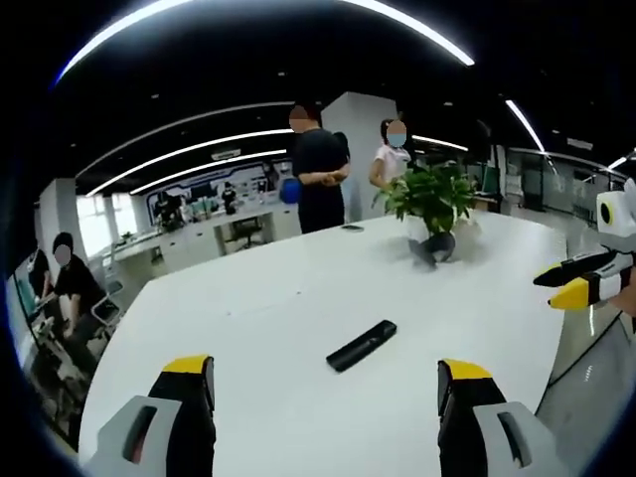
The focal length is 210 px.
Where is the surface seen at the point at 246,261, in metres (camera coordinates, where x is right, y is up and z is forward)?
(-0.352, -0.031, 0.858)

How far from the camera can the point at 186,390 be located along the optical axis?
0.061 metres

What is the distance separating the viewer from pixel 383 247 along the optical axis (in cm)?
80.9

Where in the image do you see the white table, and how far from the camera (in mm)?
(268, 288), 612 mm

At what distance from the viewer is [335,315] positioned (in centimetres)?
45.8

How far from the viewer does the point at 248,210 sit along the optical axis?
2891 mm

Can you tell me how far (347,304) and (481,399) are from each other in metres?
0.446

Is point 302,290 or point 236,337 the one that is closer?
point 236,337

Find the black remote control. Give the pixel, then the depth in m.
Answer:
(362, 345), 0.345 m

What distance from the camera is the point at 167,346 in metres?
0.368

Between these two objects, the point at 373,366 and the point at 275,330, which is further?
the point at 275,330

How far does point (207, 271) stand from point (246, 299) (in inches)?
15.32

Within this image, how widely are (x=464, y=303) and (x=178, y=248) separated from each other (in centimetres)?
270.0

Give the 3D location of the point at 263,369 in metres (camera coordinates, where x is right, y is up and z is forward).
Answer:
(-0.116, -0.205, 0.324)

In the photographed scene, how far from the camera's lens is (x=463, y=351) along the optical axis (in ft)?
0.945

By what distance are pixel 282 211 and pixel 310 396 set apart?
256.2 cm

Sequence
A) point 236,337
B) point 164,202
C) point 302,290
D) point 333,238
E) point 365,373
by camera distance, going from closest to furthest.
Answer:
point 365,373, point 236,337, point 302,290, point 333,238, point 164,202

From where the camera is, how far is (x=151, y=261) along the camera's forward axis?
2087mm

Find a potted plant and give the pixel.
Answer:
(431, 204)

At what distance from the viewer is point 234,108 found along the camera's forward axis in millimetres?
2411
